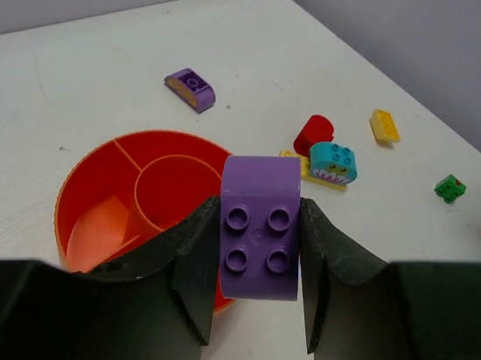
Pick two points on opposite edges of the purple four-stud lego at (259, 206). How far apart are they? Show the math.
Physical size ≈ 5.7 cm
Edge pixels: (257, 299), (261, 156)
Size in the image = √((261 - 257)² + (299 - 156)²) = 143 px
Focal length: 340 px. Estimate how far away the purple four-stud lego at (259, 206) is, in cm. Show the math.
Distance from the camera = focal length · physical size / size in the image = 340 · 5.7 / 143 = 13.6 cm
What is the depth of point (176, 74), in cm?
43.5
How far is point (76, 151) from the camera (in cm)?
34.1
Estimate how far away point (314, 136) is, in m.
0.457
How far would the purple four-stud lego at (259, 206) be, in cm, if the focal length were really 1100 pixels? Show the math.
Distance from the camera = focal length · physical size / size in the image = 1100 · 5.7 / 143 = 43.8 cm
